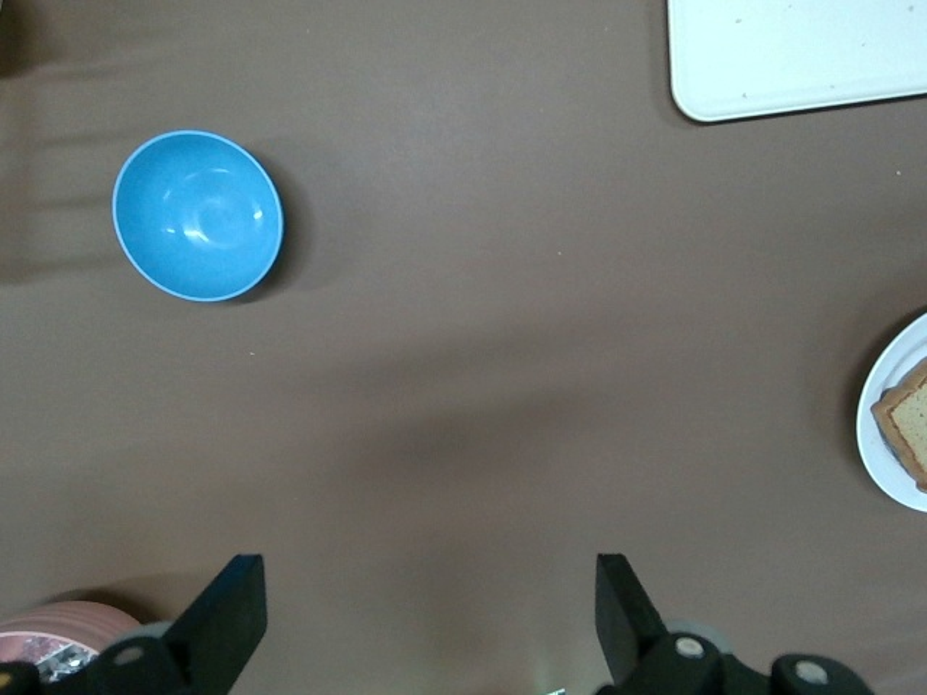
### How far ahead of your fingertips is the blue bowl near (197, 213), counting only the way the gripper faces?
Around 34.3 cm.

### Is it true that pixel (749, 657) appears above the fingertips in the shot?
No.

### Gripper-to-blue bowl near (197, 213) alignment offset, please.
Left 22.9 cm, up 15.7 cm.

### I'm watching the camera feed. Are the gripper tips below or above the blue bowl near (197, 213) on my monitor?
Below.

